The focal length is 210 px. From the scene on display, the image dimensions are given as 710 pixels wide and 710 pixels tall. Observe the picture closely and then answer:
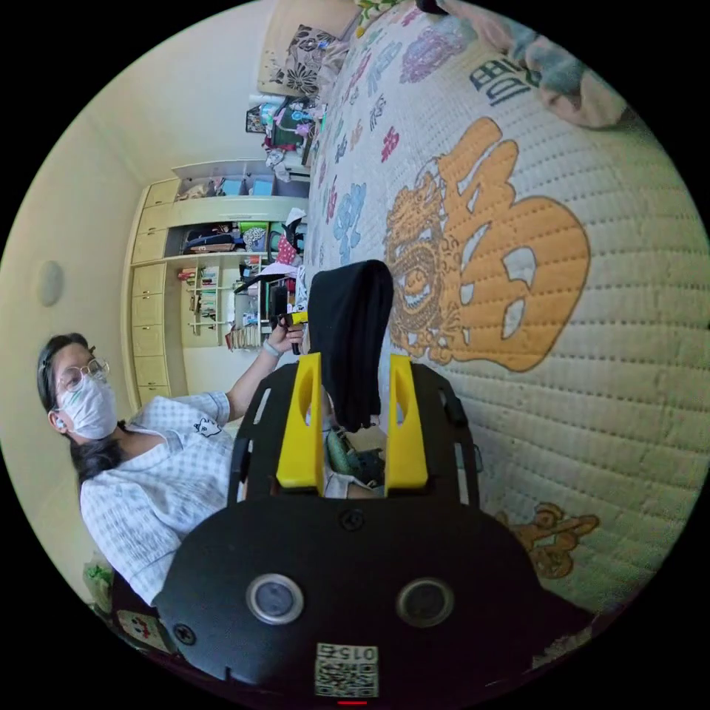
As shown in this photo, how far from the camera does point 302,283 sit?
93.5 cm

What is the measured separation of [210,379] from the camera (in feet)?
8.977

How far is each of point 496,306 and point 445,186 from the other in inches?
3.81

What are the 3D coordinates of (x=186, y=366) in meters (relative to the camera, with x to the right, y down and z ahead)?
(-2.599, 0.098, 2.558)

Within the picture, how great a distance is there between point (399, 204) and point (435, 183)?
0.056 metres

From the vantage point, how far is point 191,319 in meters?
2.484

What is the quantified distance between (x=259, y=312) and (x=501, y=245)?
281.9 cm

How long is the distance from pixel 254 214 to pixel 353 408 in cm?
300.9

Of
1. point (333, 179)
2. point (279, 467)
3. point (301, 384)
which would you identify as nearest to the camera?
point (279, 467)

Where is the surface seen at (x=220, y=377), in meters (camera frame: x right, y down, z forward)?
(-2.089, 0.268, 2.797)

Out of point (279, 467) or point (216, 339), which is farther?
point (216, 339)

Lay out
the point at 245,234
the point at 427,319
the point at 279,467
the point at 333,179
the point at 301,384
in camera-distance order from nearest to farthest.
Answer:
the point at 279,467
the point at 301,384
the point at 427,319
the point at 333,179
the point at 245,234

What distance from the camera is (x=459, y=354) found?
0.117m

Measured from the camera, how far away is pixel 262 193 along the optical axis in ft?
7.207

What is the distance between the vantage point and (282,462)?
0.208 feet

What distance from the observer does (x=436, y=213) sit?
0.403ft

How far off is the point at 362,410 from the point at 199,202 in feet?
11.272

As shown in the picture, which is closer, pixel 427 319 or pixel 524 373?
pixel 524 373

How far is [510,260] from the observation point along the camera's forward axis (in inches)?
3.12

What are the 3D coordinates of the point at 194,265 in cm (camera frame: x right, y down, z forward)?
(-230.4, -134.2, 223.4)

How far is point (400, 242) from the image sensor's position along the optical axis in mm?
170

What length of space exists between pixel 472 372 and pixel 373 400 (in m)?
0.131
